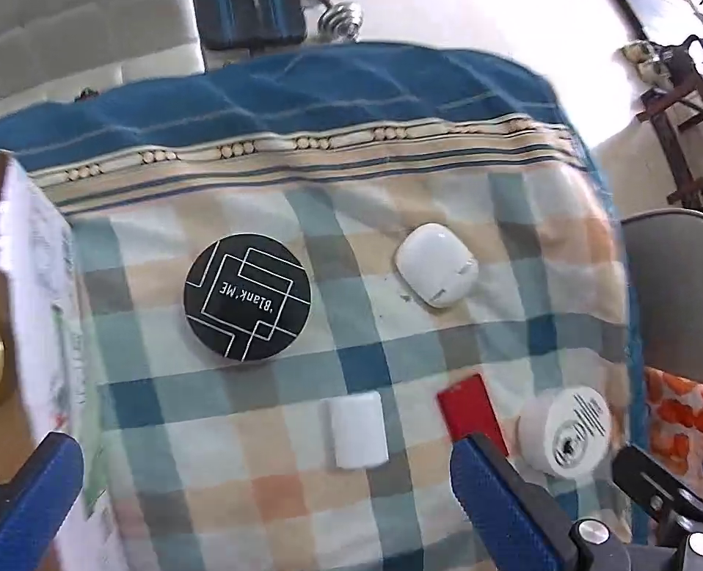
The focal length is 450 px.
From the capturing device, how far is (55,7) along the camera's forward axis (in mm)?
441

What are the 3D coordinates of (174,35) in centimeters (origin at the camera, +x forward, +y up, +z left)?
(58.8, 39.8, 25.7)

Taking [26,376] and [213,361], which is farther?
[213,361]

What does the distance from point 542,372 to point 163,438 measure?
0.27 m

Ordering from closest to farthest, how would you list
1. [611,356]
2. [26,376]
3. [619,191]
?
1. [26,376]
2. [611,356]
3. [619,191]

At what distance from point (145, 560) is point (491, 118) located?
37.6cm

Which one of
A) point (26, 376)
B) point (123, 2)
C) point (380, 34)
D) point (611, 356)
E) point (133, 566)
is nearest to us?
point (26, 376)

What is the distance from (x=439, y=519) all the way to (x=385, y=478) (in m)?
0.05

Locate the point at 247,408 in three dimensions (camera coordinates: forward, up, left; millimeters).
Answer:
(261, -75, 62)

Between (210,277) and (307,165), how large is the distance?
0.10 meters

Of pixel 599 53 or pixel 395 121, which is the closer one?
pixel 395 121

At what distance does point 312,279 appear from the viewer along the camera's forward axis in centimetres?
28.3

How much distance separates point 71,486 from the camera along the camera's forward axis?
0.09 meters

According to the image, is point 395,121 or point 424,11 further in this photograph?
point 424,11

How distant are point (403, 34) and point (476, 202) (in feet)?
4.00

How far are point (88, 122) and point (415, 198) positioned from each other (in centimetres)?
22.9

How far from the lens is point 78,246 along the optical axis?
248 millimetres

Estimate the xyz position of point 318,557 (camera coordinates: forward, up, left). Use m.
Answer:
(0.254, -0.175, 0.014)

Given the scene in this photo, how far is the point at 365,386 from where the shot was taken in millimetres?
282

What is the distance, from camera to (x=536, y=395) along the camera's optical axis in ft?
1.03

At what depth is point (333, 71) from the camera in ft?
0.98

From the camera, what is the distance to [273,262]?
0.838 ft

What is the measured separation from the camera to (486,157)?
29.5 centimetres
